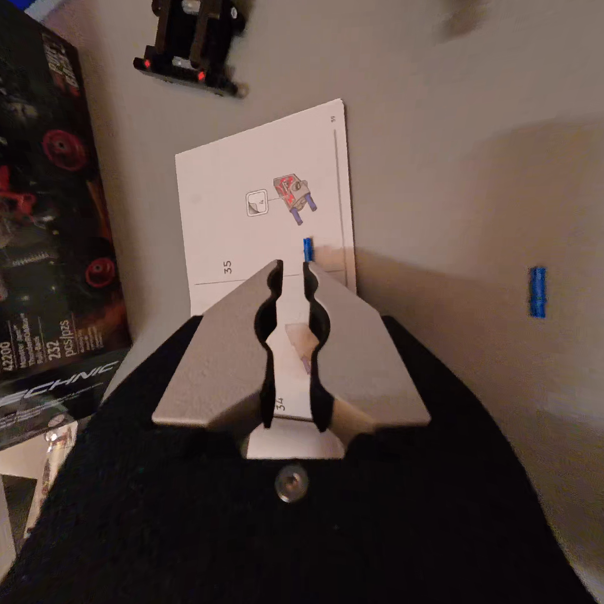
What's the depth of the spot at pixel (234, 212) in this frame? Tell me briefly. I'd estimate 19.0 centimetres.
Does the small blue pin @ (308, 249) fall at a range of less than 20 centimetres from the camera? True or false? true
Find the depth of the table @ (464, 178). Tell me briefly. The camera is 14.2 centimetres from the table @ (464, 178).
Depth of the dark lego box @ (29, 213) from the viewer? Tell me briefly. About 18.1 centimetres.
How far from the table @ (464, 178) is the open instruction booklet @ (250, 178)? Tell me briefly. I get 12.7 centimetres.
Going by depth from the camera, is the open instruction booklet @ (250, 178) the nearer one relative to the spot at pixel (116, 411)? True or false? false
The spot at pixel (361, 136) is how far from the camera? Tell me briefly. About 15.7 centimetres.
